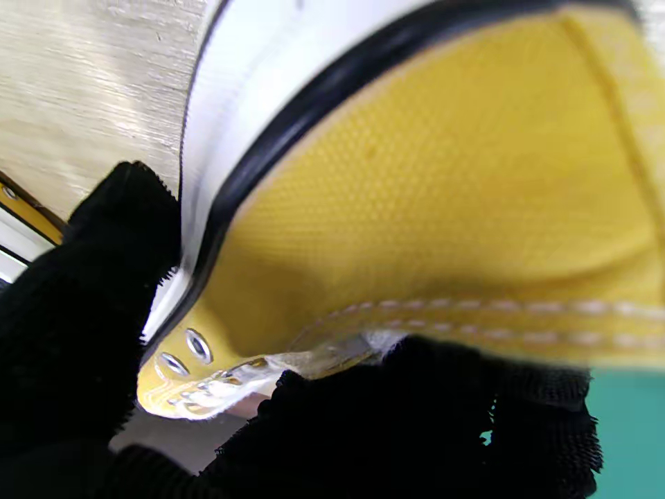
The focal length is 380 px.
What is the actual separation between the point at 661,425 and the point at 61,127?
0.859 ft

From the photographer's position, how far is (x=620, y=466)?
0.488ft

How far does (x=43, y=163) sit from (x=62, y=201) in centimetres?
2.9

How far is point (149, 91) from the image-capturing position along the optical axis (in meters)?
0.119

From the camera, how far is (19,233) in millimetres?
180

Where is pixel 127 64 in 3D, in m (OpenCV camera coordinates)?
(-0.062, -0.055, 0.113)

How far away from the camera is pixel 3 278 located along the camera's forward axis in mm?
174

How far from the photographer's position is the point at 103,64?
11.4 cm

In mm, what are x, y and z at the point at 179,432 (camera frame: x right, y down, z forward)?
(-174, 207, 411)

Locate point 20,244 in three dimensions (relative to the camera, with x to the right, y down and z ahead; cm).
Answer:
(-15.5, -0.2, 18.0)

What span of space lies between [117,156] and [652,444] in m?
0.239

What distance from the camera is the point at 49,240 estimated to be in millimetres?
193

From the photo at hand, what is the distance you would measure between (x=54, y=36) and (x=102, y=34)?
0.018 m

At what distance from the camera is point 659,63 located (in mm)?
78

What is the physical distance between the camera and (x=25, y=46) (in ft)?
0.381

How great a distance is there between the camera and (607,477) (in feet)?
0.488

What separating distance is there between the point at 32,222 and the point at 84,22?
0.432 feet

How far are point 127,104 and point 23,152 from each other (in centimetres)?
8.1
